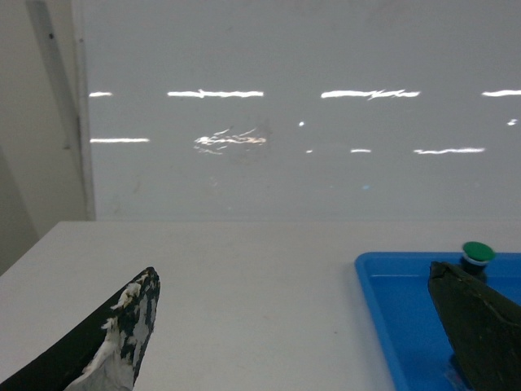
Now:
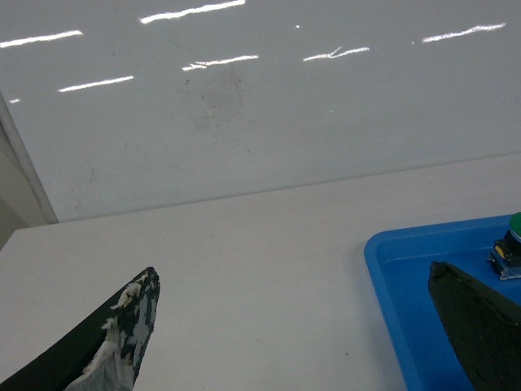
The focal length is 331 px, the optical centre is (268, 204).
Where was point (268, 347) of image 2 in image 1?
[272, 324]
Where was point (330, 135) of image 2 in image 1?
[333, 185]
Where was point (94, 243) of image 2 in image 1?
[129, 240]
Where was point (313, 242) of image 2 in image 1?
[313, 259]
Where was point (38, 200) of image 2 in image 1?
[85, 201]
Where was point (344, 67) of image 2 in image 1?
[350, 135]
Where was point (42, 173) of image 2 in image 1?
[97, 179]
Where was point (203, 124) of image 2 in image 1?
[236, 160]
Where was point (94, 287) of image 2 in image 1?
[128, 269]
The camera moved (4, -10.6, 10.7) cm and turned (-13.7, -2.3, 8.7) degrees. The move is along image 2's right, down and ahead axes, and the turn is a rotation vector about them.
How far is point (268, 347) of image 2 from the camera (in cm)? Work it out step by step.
In image 1: (272, 324)
Lens distortion: small
Corrected for the turn = (272, 324) rotated by (13.7, 2.3, -8.7) degrees = (296, 238)
Disparity in y = 238 - 347 = -109 px
Pixels from centre = 238 - 204 = 34 px
Depth = (focal length * move down - pixels from centre * move ahead) / disparity = (331 * (-10.6) - 34 * 10.7) / (-109) = (-3508.6 - 363.8) / (-109) = -3872.4 / (-109) = 35.5 cm
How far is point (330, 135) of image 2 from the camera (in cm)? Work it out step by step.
In image 1: (333, 185)
Lens distortion: small
Corrected for the turn = (333, 185) rotated by (13.7, 2.3, -8.7) degrees = (340, 91)
Disparity in y = 91 - 135 = -44 px
Pixels from centre = 91 - 204 = -113 px
Depth = (focal length * move down - pixels from centre * move ahead) / disparity = (331 * (-10.6) - (-113) * 10.7) / (-44) = (-3508.6 - (-1209.1)) / (-44) = -2299.5 / (-44) = 52.3 cm
